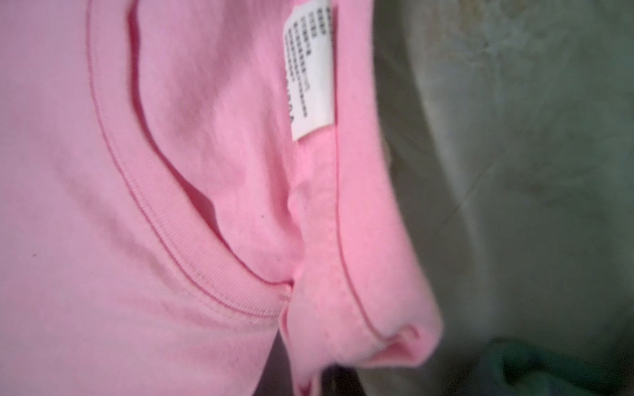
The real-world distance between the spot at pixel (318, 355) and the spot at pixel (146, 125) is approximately 0.087 m.
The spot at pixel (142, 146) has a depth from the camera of 0.077 m.
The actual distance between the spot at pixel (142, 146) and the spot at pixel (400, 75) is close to 0.090 m.
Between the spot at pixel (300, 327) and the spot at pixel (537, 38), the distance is 0.115 m.
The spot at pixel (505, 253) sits 0.090 m from the camera.
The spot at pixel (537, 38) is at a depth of 0.077 m.
